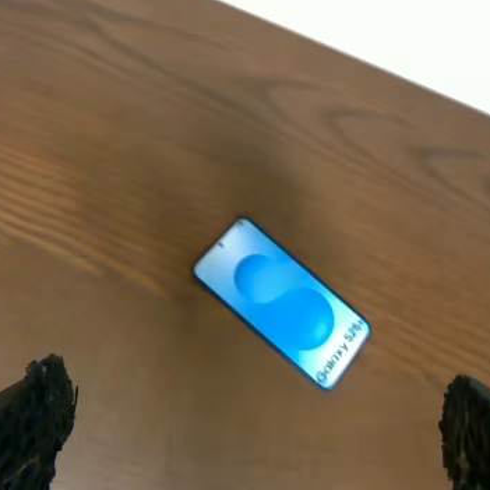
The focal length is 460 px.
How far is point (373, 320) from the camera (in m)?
0.423
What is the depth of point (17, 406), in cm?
8.3
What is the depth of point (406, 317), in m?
0.433
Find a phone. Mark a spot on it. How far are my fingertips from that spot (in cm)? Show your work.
Where the fingertips would meet: at (252, 399), depth ~ 9.5 cm
Phone: at (274, 293), depth ~ 40.1 cm
Ahead = object depth - fingertip depth = 40.1 - 9.5 = 30.6 cm
Right of the fingertips ~ 1.6 cm
Down from the fingertips ~ 1.4 cm
Straight-line distance = sqrt(ahead**2 + right**2 + down**2) = sqrt(30.6**2 + 1.6**2 + 1.4**2) = 30.7 cm
